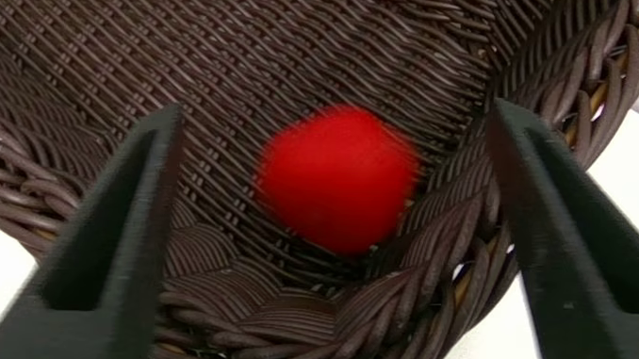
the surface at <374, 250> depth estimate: 214 millimeters
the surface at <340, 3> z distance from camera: 269 millimeters
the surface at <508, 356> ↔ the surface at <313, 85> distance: 126 millimeters
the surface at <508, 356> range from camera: 222 millimeters
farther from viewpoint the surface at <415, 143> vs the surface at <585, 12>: the surface at <415, 143>
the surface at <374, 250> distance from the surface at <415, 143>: 49 millimeters
